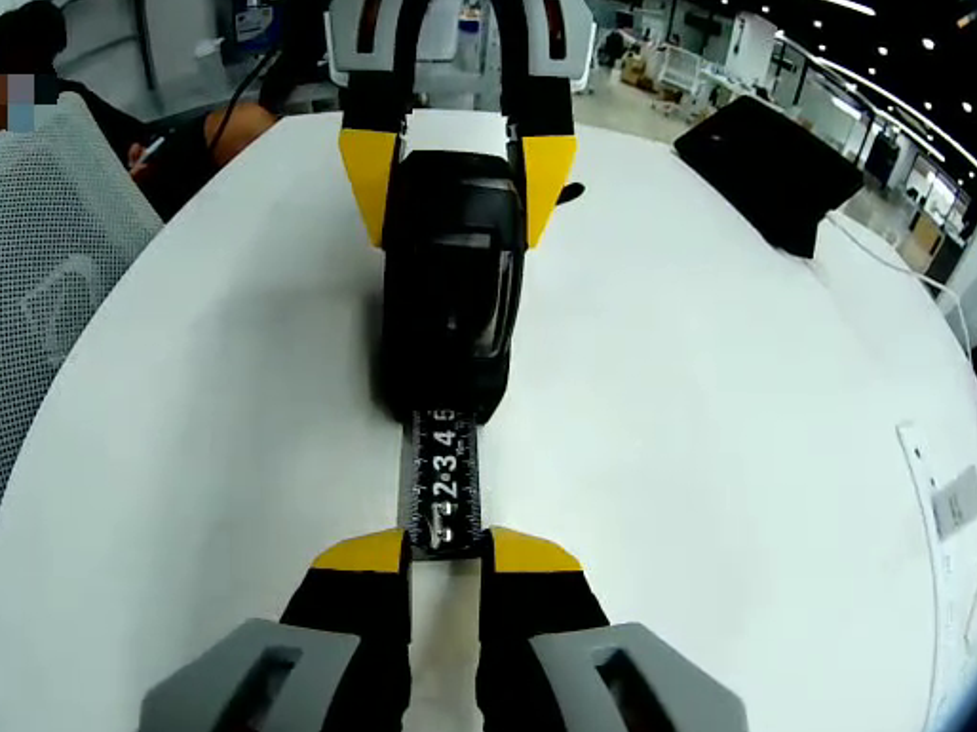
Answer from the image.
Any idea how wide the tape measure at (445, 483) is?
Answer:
roughly 23mm
